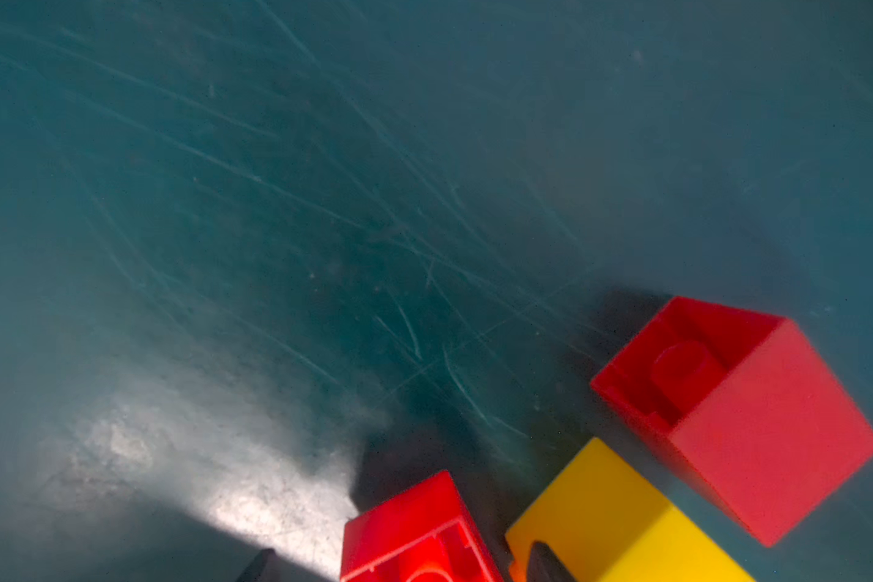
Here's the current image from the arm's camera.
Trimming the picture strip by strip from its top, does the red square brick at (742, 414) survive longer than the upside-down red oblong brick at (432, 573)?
No
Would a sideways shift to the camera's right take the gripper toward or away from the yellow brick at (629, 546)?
Toward
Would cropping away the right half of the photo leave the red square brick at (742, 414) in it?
No
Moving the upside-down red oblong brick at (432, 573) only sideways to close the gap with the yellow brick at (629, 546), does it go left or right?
Right
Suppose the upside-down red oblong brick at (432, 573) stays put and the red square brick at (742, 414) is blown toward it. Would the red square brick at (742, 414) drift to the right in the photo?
No
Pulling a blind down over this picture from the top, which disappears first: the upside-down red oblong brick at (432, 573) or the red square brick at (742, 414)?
The red square brick
